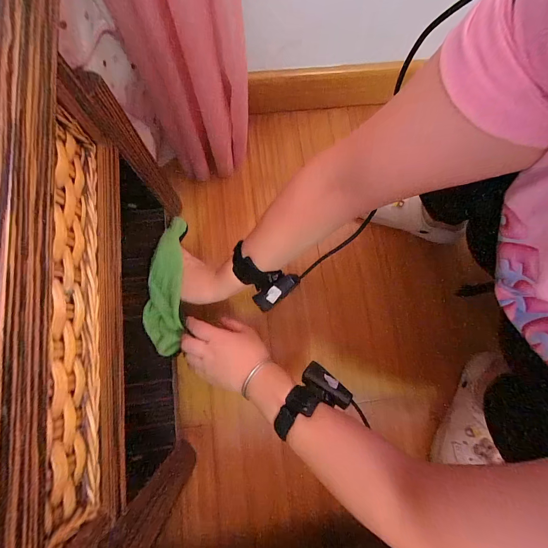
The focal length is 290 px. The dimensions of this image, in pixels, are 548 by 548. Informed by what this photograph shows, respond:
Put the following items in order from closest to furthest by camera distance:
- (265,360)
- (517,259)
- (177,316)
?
(517,259), (265,360), (177,316)

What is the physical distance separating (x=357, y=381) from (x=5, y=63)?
0.643 meters

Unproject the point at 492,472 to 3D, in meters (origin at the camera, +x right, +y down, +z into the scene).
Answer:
(0.172, 0.156, 0.228)

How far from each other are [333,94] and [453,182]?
51.8 centimetres

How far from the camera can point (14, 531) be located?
124mm

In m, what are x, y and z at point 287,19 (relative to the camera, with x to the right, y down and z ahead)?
(0.025, -0.464, 0.528)

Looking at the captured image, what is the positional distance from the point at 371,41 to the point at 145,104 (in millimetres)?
464

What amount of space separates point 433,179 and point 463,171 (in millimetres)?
22

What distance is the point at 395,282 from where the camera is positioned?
63.8 centimetres

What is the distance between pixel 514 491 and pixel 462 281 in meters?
0.457

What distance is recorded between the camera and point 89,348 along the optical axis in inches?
9.57

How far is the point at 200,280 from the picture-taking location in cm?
43.4

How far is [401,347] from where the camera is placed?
61.5 centimetres

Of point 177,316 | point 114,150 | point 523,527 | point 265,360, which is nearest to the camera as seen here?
point 523,527

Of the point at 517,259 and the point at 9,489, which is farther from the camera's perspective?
the point at 517,259

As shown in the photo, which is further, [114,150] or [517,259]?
[114,150]

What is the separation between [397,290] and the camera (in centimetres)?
63.7

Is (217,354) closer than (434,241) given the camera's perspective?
Yes

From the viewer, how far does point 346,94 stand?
0.654 metres

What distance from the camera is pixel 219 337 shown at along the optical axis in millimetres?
404

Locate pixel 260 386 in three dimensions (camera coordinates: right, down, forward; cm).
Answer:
(-1.8, 14.5, 37.3)

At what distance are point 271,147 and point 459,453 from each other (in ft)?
2.369

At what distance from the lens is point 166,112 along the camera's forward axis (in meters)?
0.509
